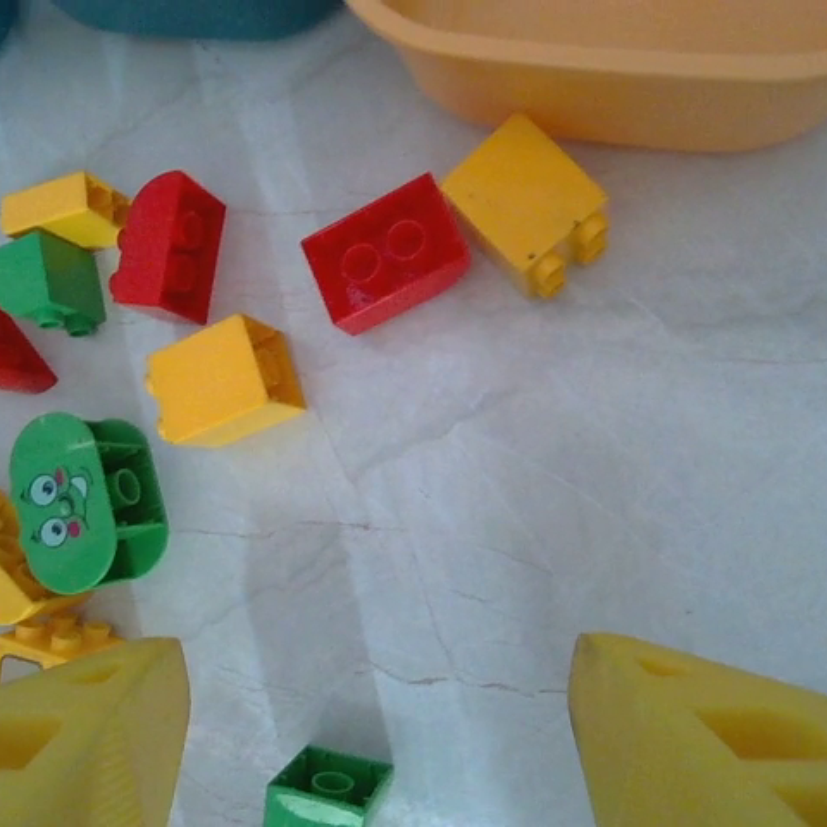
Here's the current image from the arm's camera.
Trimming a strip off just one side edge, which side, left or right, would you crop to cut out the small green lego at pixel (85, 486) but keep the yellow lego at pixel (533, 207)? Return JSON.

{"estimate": "left"}

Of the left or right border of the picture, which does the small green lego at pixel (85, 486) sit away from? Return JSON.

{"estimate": "right"}

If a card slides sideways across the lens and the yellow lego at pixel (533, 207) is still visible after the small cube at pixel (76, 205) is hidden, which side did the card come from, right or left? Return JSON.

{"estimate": "left"}

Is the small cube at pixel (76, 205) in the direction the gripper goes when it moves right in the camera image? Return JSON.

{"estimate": "no"}

